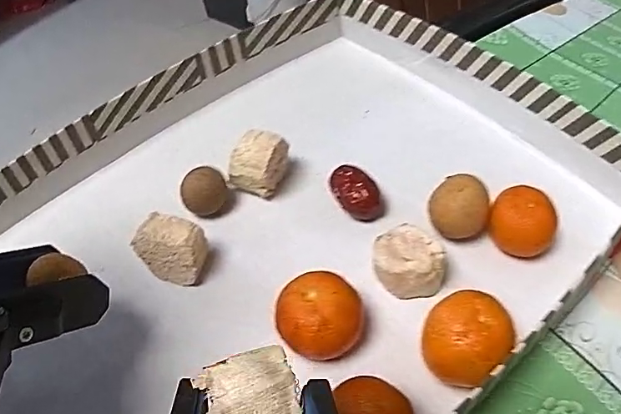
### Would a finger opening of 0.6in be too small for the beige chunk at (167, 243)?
Yep

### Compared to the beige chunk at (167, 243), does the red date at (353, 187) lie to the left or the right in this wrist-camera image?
Right

